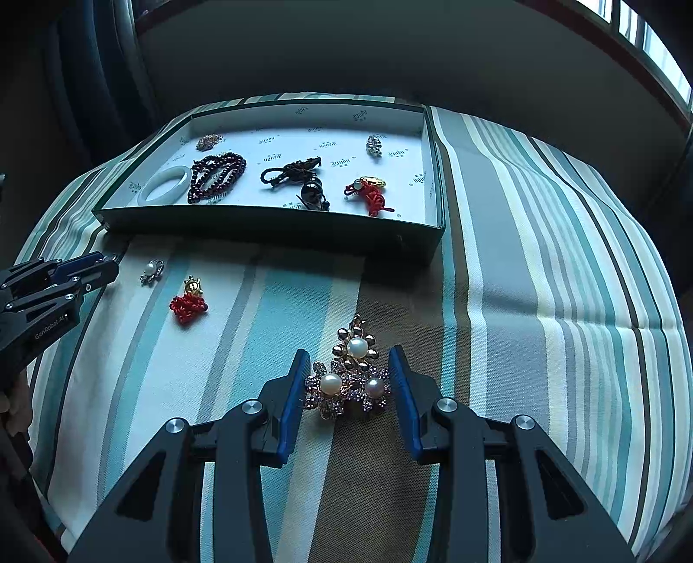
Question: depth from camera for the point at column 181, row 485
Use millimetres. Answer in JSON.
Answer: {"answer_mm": 44}

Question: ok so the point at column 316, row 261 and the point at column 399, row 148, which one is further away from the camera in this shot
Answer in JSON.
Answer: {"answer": "point at column 399, row 148"}

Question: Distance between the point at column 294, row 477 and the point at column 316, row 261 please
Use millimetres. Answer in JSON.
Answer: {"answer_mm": 127}

